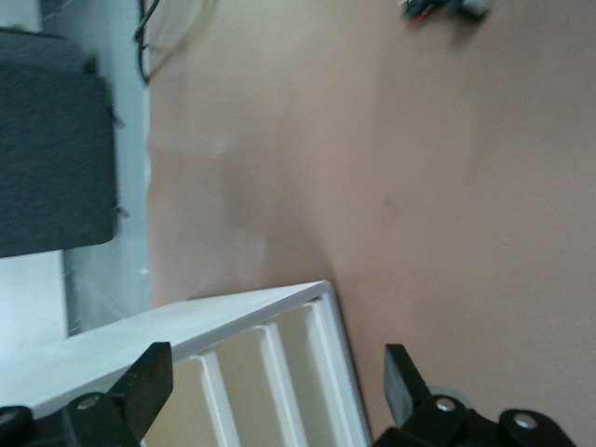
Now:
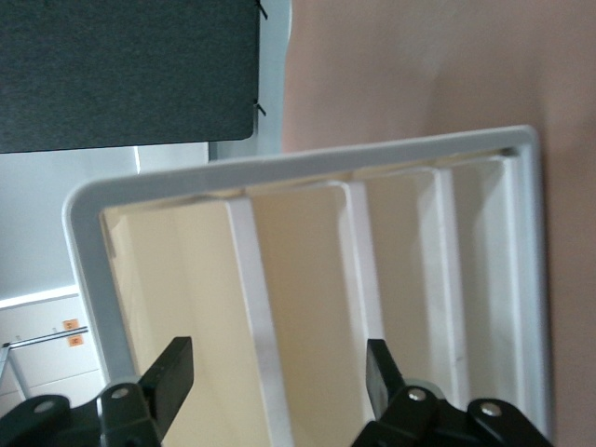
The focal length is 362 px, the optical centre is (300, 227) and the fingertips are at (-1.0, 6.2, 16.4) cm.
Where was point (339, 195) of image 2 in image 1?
[198, 364]
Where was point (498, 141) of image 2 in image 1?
[305, 296]
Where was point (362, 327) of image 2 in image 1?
out of view
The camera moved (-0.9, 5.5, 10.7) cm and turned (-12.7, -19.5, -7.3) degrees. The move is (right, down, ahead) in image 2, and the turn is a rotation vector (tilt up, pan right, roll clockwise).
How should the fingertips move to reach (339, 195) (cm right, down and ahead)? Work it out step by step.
Same point in image 1: (198, 364)
Lens distortion: small
With the camera's turn undone = (198, 364) rotated by (12.7, 19.5, 7.3) degrees = (316, 269)
Shift in y = 269 − 195 = 74 px
Pixels from centre = 269 − 227 = 42 px
Depth = (focal length × move down − pixels from centre × move ahead) / shift = (362 × 5.5 − 42 × 10.7) / 74 = (1991 − 449.4) / 74 = 1541.6 / 74 = 20.8 cm
Right of the camera = (x − centre x) × depth / focal length = (339 − 300) × 20.8 / 362 = 2.2 cm
Down from the camera = (y − centre y) × depth / focal length = (195 − 227) × 20.8 / 362 = -1.8 cm
From the fingertips = (right, down, depth) − fingertips = (2.2, -1.8, 20.8) − (-1.0, 6.2, 16.4) = (3.2, -8.0, 4.4) cm
Between the fingers? no
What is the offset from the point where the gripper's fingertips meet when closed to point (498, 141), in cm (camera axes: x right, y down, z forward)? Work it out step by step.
Same point in image 1: (305, 296)
Lens distortion: small
With the camera's turn undone = (305, 296) rotated by (12.7, 19.5, 7.3) degrees = (428, 224)
Shift in y = 224 − 141 = 83 px
Pixels from centre = 224 − 227 = -3 px
Depth = (focal length × move down − pixels from centre × move ahead) / shift = (362 × 5.5 − (-3) × 10.7) / 83 = (1991 − (-32.1)) / 83 = 2023.1 / 83 = 24.4 cm
Right of the camera ≈ 13.5 cm
Down from the camera ≈ -5.9 cm
From the fingertips = (right, down, depth) − fingertips = (13.5, -5.9, 24.4) − (-1.0, 6.2, 16.4) = (14.5, -12.1, 8.0) cm
Between the fingers? no
